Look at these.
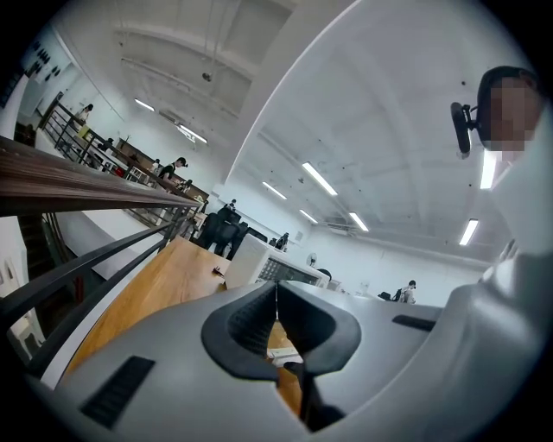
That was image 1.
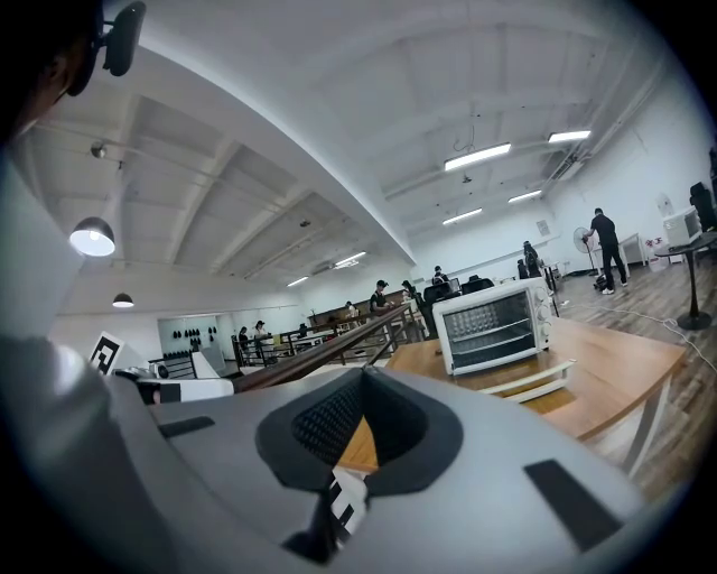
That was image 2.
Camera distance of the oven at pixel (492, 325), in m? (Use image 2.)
0.67 metres

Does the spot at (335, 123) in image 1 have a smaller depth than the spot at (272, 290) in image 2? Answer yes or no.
yes

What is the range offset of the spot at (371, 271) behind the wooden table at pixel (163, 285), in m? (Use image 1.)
3.58 metres

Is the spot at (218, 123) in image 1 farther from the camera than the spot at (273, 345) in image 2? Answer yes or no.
no

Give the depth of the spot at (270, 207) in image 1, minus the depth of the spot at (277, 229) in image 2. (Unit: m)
2.10 metres

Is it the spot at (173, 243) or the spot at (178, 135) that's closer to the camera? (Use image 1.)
the spot at (173, 243)

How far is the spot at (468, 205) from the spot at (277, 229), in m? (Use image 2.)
5.31 metres

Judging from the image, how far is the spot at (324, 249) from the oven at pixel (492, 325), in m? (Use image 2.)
5.30 metres

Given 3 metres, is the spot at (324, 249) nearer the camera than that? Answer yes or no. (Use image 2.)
no

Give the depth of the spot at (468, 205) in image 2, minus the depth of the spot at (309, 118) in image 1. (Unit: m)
1.94 metres

